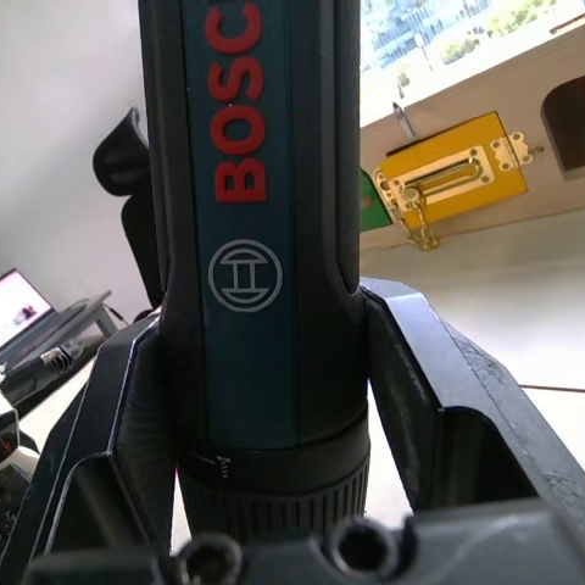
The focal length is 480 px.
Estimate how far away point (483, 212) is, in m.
0.408
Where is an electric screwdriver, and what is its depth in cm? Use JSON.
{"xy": [251, 82], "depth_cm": 6.4}
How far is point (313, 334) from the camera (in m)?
0.074
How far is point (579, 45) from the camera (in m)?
0.312
